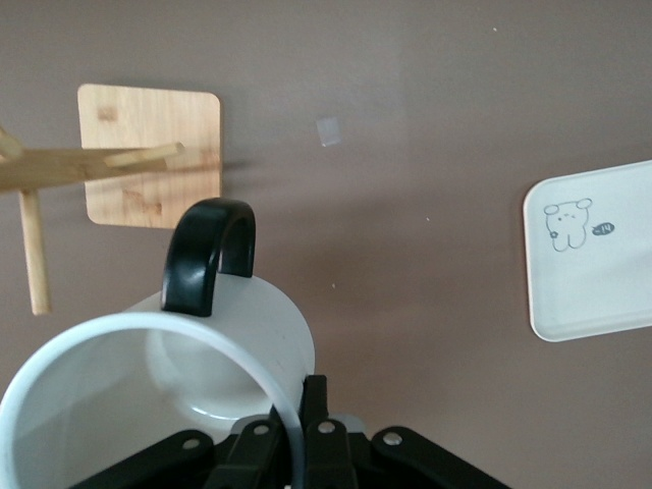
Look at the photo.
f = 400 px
Which is nearer to us in this shot, the spot at pixel (9,227) or the spot at pixel (235,269)?
The spot at pixel (235,269)
distance camera the cup at pixel (153,392)
18.7 centimeters
Say the depth of the spot at pixel (150,453).
10.5 centimeters
Looking at this photo, what's the depth of the spot at pixel (152,467)?
9.9 centimeters
